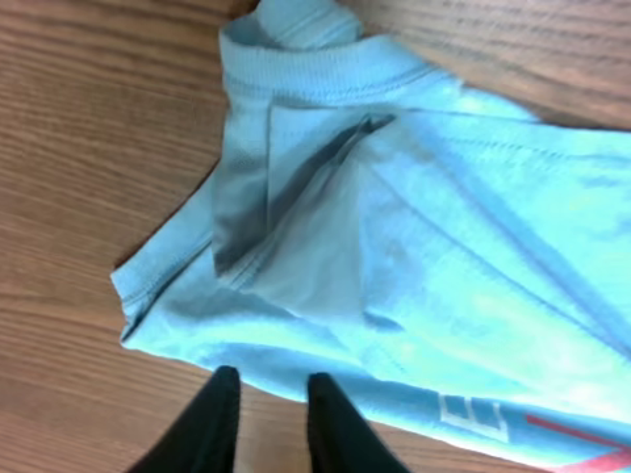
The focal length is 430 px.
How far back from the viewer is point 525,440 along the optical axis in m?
0.226

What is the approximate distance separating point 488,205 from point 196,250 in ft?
0.416

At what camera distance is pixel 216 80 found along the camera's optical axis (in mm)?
161

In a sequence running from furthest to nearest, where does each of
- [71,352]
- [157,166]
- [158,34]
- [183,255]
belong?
[71,352] > [183,255] > [157,166] > [158,34]

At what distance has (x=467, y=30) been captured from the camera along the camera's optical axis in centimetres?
14.9

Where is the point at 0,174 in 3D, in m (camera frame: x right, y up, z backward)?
(-0.147, 0.029, -0.185)

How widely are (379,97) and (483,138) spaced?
4.4cm

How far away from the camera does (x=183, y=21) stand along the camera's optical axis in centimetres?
15.1

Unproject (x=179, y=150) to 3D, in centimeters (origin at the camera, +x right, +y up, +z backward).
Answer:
(-5.7, 3.6, -17.5)

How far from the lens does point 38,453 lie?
298 millimetres

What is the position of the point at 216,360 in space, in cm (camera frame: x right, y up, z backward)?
(-5.4, -6.8, -22.9)

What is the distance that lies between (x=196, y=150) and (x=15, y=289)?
0.460 ft

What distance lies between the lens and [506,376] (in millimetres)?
205

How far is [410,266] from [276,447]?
0.547ft

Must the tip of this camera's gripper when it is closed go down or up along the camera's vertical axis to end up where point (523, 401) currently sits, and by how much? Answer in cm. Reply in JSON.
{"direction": "down", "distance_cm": 4.7}

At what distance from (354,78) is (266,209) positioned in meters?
0.061

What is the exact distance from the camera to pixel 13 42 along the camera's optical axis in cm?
15.7

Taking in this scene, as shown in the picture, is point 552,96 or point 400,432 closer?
point 552,96

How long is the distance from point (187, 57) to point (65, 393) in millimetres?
229

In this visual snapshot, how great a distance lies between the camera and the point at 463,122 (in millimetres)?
162

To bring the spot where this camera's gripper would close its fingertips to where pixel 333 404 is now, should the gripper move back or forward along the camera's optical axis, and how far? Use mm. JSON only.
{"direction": "back", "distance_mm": 17}

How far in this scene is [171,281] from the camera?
20.5 centimetres

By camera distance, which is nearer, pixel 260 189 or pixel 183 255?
pixel 260 189

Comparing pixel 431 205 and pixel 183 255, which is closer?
pixel 431 205

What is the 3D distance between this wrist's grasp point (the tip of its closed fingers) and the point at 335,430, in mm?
29

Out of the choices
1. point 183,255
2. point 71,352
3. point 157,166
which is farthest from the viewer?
point 71,352

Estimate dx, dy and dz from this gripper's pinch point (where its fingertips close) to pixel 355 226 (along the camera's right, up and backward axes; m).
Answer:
(0.025, 0.038, -0.073)
